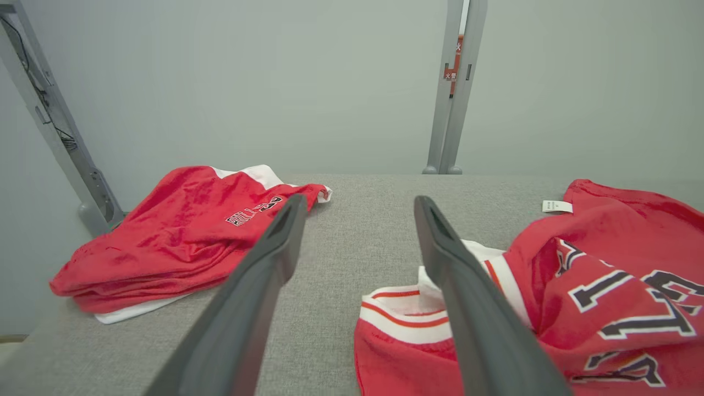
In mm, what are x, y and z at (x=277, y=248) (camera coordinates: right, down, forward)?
(-21, 17, 79)

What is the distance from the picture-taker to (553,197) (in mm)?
355

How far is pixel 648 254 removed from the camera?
23.4 cm

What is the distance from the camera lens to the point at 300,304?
222mm

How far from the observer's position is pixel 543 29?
1.808ft

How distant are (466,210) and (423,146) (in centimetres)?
39.6

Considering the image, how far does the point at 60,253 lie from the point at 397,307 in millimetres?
711

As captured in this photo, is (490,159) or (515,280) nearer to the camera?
(515,280)

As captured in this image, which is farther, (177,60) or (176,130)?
(176,130)

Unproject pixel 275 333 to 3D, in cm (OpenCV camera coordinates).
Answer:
(-5.7, 10.9, 20.3)

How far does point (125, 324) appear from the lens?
21.4 cm

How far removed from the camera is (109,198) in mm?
786

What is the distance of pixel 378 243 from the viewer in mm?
281

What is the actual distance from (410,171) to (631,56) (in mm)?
556

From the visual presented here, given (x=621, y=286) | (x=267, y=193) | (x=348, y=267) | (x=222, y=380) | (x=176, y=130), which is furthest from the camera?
(x=176, y=130)

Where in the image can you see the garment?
(605, 258)

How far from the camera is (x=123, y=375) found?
0.180m

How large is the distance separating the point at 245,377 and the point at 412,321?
152mm
